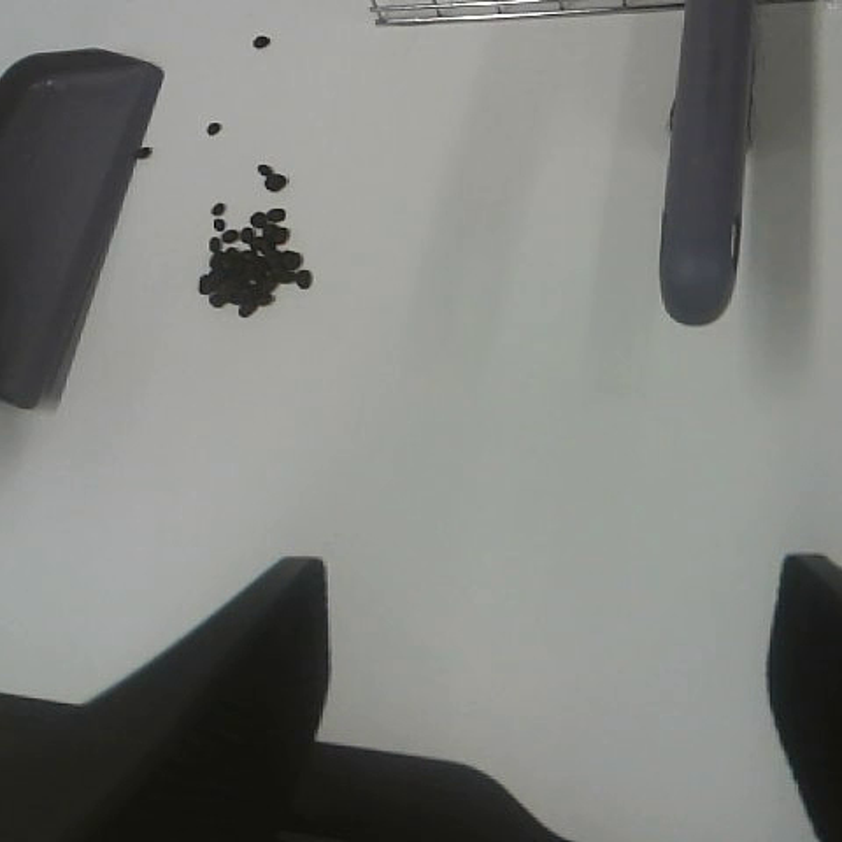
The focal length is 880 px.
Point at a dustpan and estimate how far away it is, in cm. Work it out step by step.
Location: (58, 195)
Opposite edges: (1, 400), (84, 50)
Size in the image = sqrt((84 - 1)^2 + (400 - 50)^2) = 360 px
Real size: about 22.2 cm
Distance = focal length * real size / size in the image = 880 * 22.2 / 360 = 54.3 cm
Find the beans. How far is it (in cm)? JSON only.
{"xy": [253, 274], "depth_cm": 48.8}
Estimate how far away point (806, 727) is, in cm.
9.9
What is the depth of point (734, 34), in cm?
34.2
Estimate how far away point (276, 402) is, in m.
0.464
